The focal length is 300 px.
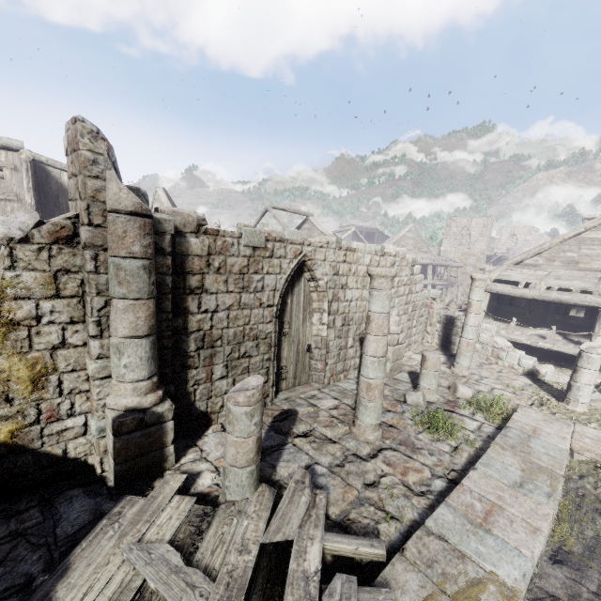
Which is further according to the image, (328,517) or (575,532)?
(575,532)

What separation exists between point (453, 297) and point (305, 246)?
132ft

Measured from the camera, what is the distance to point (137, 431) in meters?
5.17

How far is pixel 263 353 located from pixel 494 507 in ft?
17.9

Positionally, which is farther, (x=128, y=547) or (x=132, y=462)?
(x=132, y=462)

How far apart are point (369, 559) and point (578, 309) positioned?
3121 cm

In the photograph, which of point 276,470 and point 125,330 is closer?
point 125,330

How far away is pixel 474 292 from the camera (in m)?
11.4

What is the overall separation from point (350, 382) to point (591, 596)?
6646mm

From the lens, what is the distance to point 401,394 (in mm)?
9750

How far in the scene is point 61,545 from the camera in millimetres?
4152

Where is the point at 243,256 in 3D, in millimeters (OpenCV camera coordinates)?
(-1305, -1003, 6902)

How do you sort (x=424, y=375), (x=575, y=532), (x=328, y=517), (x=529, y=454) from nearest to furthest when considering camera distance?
1. (x=328, y=517)
2. (x=575, y=532)
3. (x=529, y=454)
4. (x=424, y=375)

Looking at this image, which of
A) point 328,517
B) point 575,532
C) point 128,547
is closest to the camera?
point 128,547

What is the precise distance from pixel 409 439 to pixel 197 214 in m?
7.01

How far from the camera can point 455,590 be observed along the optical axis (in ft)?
12.1

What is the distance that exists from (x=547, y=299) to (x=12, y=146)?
77.9 feet

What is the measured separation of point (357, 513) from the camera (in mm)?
5020

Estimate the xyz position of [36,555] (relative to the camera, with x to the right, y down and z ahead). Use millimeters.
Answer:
(-3512, 3387, 3992)

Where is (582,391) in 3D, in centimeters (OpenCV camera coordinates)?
(884, 284, 941)

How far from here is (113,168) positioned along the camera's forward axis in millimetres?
4504

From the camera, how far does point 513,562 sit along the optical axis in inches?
161

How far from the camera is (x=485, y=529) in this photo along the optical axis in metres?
4.52
